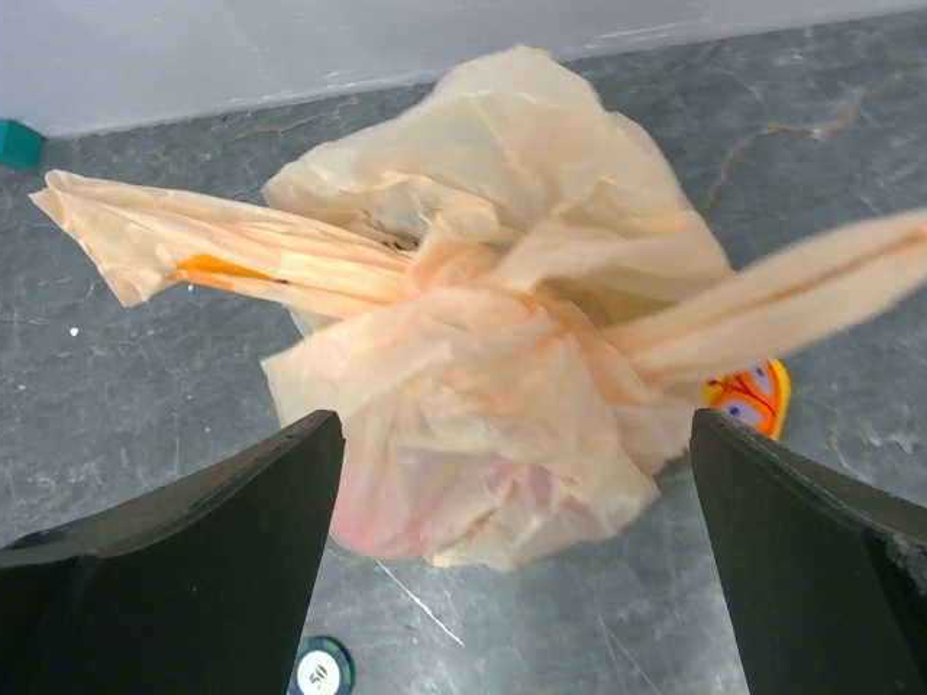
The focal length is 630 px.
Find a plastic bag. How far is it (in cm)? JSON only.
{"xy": [487, 252], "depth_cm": 22.1}
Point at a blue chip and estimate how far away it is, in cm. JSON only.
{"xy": [322, 666], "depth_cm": 34.4}
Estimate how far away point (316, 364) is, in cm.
23.1
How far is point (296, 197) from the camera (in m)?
0.24
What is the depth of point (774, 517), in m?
0.10
